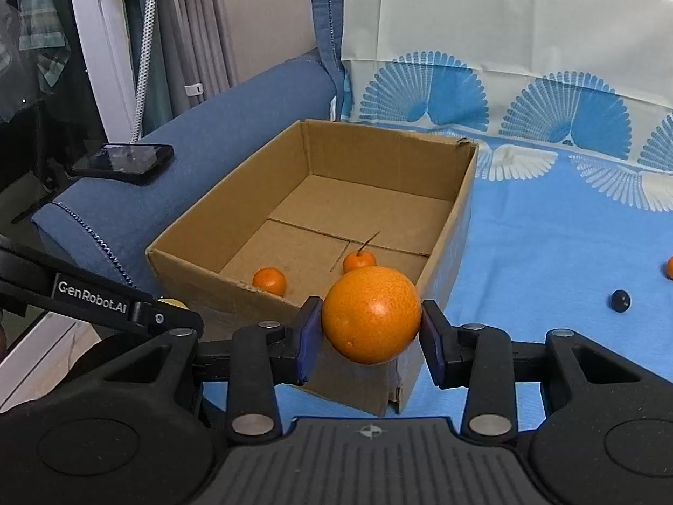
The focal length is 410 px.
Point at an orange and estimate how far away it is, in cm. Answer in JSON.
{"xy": [371, 310], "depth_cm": 12.4}
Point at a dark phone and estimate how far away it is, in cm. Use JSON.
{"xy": [134, 164], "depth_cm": 44.8}
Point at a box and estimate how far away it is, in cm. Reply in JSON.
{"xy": [323, 186], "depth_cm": 63.7}
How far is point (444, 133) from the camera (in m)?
0.801
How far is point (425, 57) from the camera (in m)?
0.756
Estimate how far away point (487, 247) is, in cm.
54.7
